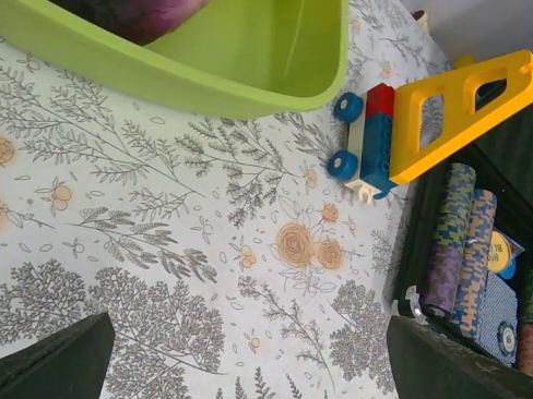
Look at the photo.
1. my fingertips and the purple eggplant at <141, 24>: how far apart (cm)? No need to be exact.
It's 25 centimeters.
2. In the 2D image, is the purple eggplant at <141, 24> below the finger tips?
No.
